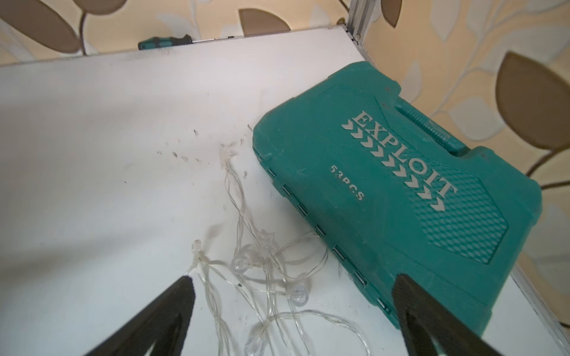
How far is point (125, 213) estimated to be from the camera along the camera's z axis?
0.215 metres

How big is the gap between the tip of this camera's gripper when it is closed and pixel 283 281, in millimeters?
110

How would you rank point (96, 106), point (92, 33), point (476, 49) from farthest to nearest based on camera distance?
1. point (92, 33)
2. point (96, 106)
3. point (476, 49)

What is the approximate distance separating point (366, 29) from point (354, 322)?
0.410 metres

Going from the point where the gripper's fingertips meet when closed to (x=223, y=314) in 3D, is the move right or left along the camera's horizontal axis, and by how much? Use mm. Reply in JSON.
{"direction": "left", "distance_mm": 60}

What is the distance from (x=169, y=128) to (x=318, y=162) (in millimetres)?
212

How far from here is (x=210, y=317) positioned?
0.178 meters

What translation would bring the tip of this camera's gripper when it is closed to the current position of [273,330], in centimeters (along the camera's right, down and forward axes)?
(-1.5, 7.8, 8.1)

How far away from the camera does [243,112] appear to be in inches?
11.49

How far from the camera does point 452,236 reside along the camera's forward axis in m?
0.170

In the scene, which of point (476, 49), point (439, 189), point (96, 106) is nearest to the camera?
point (439, 189)

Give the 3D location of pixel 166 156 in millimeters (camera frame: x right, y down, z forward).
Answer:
(-155, -21, 251)

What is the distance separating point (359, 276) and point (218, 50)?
394mm

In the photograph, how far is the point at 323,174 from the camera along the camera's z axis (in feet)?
0.631

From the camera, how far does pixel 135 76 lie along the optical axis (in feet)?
1.040

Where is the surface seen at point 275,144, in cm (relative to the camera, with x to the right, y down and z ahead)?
(-1.5, -2.9, 20.4)

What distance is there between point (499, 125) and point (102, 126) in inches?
19.18

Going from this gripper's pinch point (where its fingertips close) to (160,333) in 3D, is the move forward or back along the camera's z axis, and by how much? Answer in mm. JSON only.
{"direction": "back", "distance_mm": 20}

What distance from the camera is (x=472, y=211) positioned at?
0.596 ft

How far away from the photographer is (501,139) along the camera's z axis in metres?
0.222

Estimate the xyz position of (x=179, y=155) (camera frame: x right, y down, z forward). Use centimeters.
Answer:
(-13.9, -2.2, 25.2)

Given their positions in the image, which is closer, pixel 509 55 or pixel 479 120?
pixel 509 55

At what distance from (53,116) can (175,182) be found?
0.677 ft

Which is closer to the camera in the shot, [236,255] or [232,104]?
[236,255]

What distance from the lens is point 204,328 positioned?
0.174 metres

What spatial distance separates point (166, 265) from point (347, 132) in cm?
22.4

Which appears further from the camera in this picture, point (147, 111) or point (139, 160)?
point (147, 111)
